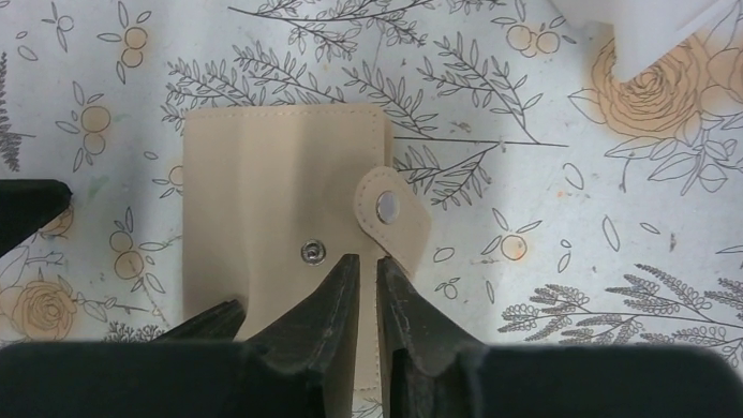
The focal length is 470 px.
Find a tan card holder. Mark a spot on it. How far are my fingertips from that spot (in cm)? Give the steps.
Where the fingertips would meet: pixel (367, 268), depth: about 14.9 cm
Tan card holder: pixel (291, 179), depth: about 16.3 cm
Ahead = object depth - fingertip depth = 16.3 - 14.9 = 1.4 cm
Right of the fingertips: about -2.7 cm
Down from the fingertips: about -2.9 cm
Straight-line distance = sqrt(ahead^2 + right^2 + down^2) = sqrt(1.4^2 + (-2.7)^2 + (-2.9)^2) = 4.2 cm
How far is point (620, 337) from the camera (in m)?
0.167
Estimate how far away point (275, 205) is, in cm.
16.4
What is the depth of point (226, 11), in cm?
18.1
